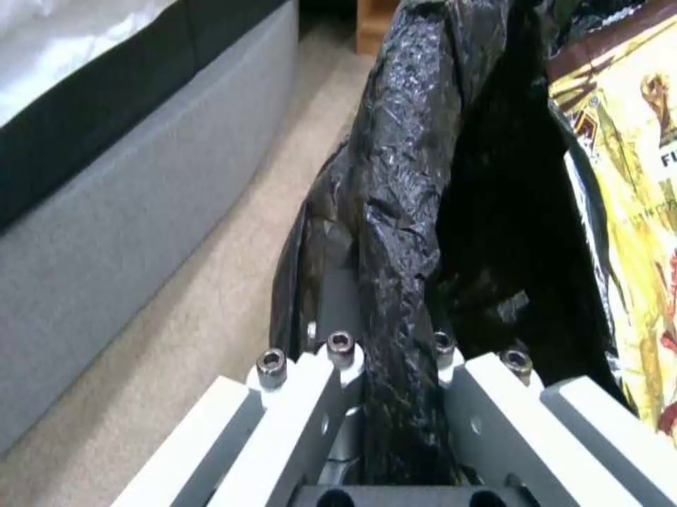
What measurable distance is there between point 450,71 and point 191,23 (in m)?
0.500

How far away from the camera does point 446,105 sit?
0.382ft

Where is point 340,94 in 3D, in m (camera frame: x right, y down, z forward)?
(0.002, -0.334, 0.949)

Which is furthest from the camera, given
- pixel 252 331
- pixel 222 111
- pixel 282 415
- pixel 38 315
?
pixel 222 111

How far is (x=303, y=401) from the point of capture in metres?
0.079

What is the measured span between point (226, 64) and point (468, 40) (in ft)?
1.831

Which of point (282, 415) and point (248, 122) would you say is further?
point (248, 122)

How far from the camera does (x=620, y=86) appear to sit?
107 mm

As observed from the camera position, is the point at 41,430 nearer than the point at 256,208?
Yes

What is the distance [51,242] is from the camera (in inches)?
14.26

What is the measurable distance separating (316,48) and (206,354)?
0.958 metres

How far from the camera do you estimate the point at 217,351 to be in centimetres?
46.3

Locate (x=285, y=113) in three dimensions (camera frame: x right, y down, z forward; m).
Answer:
(-0.139, -0.275, 0.881)

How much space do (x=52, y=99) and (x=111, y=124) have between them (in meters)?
0.077

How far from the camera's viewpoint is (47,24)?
11.18 inches

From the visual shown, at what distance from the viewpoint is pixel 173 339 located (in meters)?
0.475

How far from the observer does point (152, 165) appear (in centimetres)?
46.2
